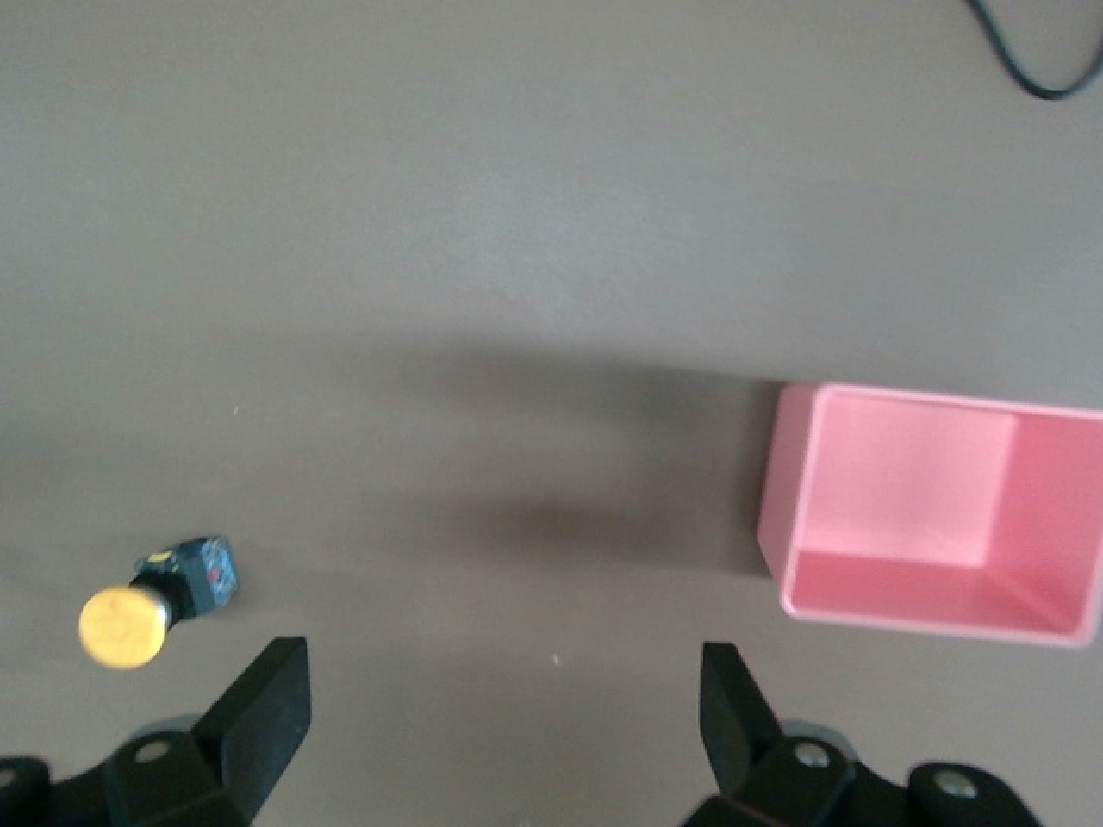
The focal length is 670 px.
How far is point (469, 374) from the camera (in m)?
0.36
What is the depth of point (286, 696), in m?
0.14
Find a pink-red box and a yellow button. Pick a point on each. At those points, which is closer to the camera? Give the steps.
Pink-red box: at (924, 512), depth: about 36.8 cm
Yellow button: at (124, 619), depth: about 30.2 cm
Compare the depths: 30.2 < 36.8
Answer: yellow button
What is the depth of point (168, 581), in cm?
33.0
